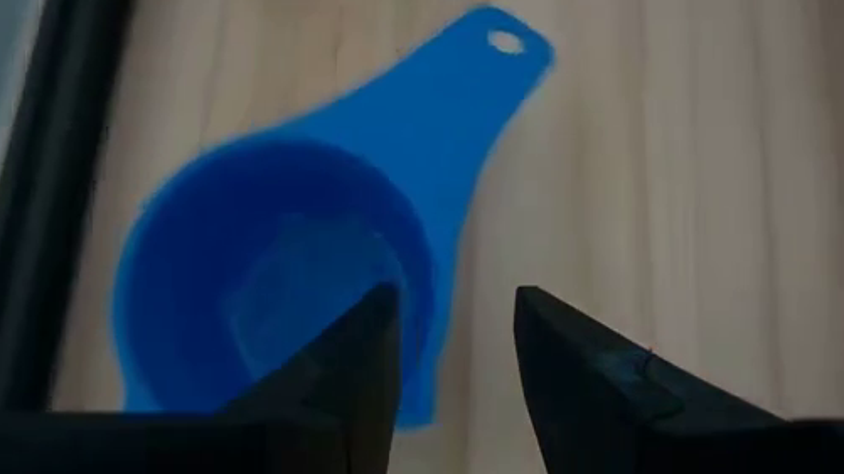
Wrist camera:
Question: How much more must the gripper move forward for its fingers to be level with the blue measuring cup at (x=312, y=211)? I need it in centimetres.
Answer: 5.4 centimeters

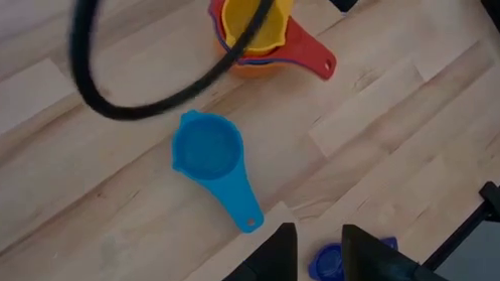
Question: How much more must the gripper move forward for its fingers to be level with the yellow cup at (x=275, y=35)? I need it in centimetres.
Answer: 27.1 centimeters

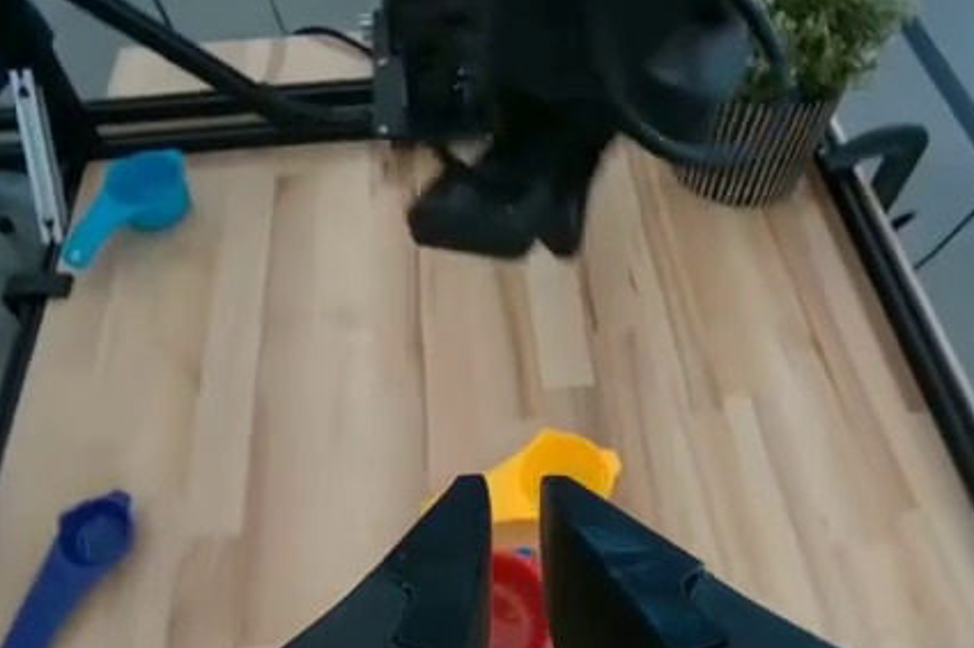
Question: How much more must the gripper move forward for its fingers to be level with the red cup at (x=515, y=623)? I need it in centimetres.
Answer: 28.4 centimeters

